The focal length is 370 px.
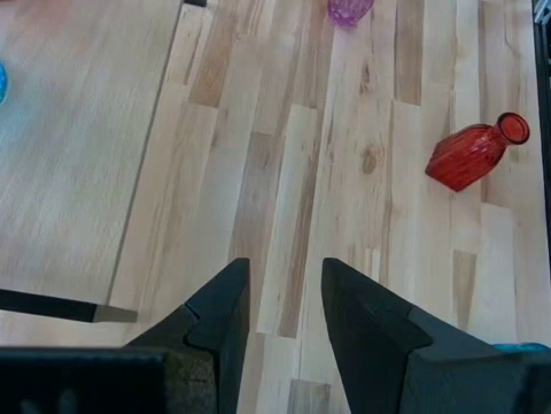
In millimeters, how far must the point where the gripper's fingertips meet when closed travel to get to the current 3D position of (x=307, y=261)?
318

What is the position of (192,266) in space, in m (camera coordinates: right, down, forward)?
(-0.090, 0.064, 0.397)

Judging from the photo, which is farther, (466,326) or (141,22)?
(466,326)

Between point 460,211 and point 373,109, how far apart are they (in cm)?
17.1

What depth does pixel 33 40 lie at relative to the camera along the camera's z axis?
27.6 centimetres

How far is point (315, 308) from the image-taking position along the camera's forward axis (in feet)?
1.348

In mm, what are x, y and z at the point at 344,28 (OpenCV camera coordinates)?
(97, -251, 528)

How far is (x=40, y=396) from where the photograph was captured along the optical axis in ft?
0.114

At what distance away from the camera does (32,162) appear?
0.251m

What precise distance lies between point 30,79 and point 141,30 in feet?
0.306

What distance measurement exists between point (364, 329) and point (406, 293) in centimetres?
39.3

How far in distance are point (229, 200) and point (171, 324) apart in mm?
362

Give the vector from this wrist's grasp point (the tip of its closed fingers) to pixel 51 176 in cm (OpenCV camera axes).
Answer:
(-16.2, -4.1, 14.1)

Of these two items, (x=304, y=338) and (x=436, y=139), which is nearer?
(x=304, y=338)

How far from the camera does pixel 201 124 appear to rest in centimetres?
44.4

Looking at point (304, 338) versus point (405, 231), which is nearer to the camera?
point (304, 338)

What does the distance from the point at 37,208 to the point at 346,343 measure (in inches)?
9.44

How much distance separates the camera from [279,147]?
0.456 metres

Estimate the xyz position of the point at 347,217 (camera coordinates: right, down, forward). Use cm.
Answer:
(8.5, 1.3, 44.9)

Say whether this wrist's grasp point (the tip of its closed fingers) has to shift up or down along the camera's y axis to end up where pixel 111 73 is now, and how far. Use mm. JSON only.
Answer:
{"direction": "up", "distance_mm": 124}

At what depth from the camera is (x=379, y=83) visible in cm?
51.3

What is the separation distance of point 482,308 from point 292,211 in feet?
0.840

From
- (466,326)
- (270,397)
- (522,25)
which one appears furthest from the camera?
(522,25)

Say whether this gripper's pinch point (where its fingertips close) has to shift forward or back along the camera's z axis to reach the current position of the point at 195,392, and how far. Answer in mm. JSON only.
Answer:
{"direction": "back", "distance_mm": 64}

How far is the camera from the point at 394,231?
1.494 ft

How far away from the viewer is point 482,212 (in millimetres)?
488

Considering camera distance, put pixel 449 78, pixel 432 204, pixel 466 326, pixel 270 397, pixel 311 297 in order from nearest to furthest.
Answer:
1. pixel 270 397
2. pixel 311 297
3. pixel 466 326
4. pixel 432 204
5. pixel 449 78
